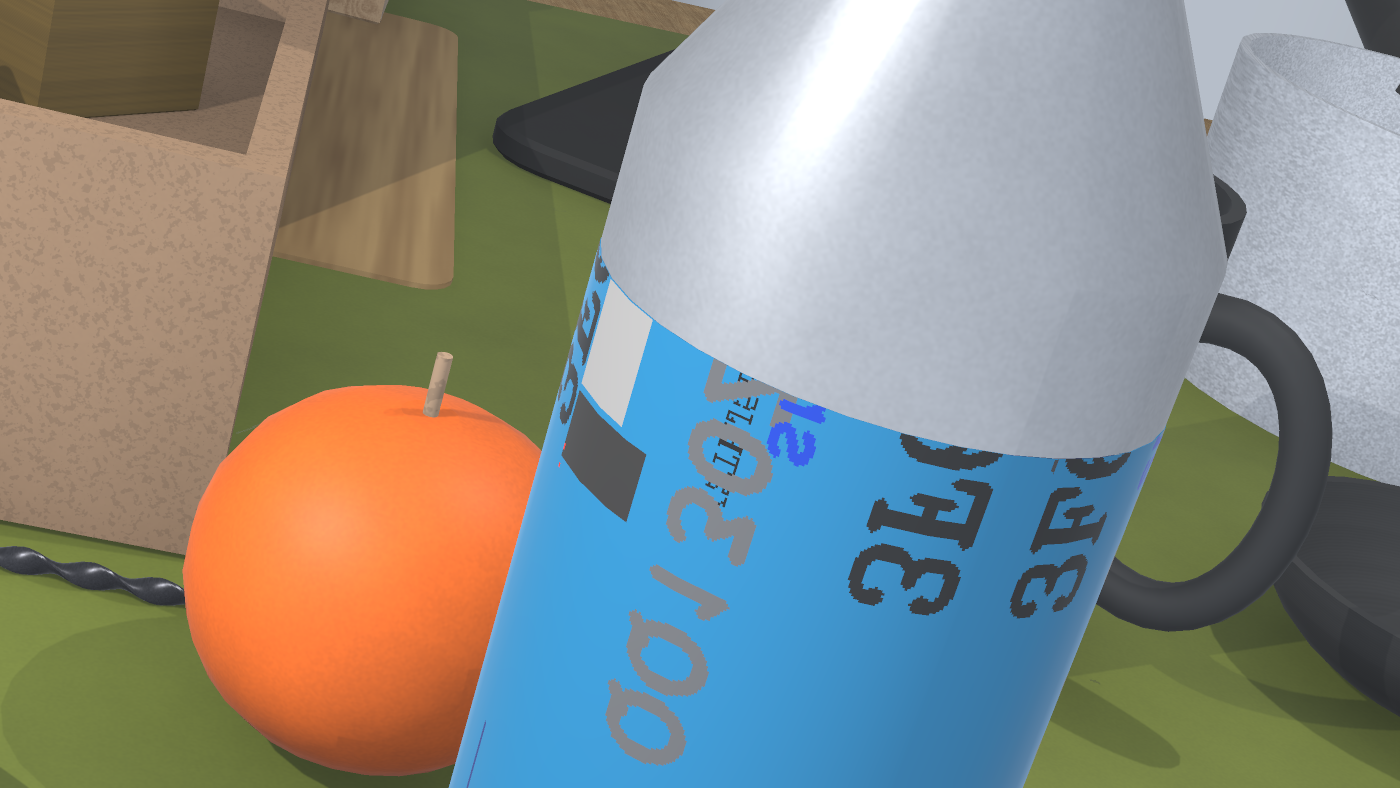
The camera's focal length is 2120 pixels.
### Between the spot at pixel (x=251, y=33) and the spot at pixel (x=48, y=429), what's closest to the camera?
Of the spot at pixel (x=48, y=429) and the spot at pixel (x=251, y=33), the one nearer the lens is the spot at pixel (x=48, y=429).

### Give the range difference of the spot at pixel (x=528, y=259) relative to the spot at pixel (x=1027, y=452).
Relative to the camera, the spot at pixel (x=528, y=259) is deeper than the spot at pixel (x=1027, y=452) by 14.3 inches.

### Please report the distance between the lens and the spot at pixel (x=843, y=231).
From where the picture was taken, the spot at pixel (x=843, y=231) is about 8.4 inches away.

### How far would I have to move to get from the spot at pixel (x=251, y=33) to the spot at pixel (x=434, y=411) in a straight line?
The 3D distance between the spot at pixel (x=251, y=33) and the spot at pixel (x=434, y=411) comes to 15.9 inches.

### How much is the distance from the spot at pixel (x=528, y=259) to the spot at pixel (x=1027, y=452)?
The spot at pixel (x=528, y=259) and the spot at pixel (x=1027, y=452) are 14.8 inches apart.

